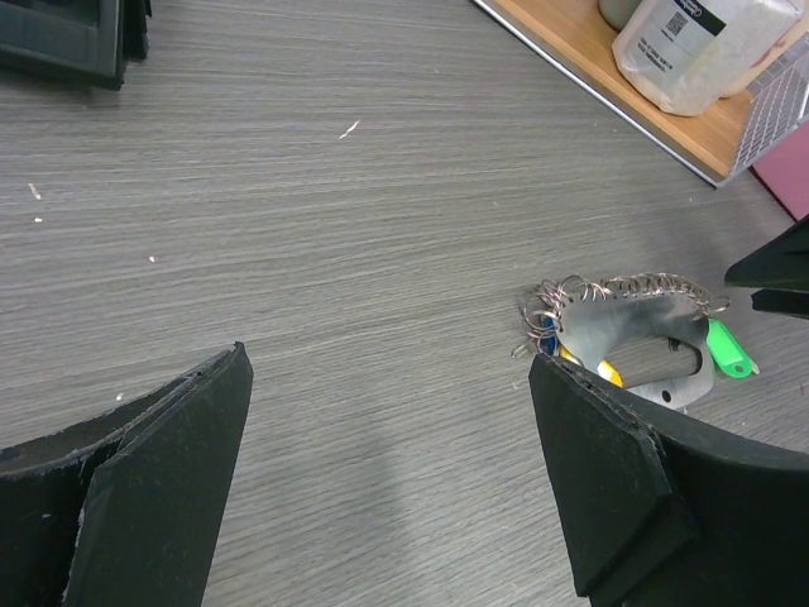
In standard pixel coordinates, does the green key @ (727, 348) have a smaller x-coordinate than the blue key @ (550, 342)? No
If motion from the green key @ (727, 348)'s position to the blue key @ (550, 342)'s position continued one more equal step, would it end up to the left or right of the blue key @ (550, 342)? Left
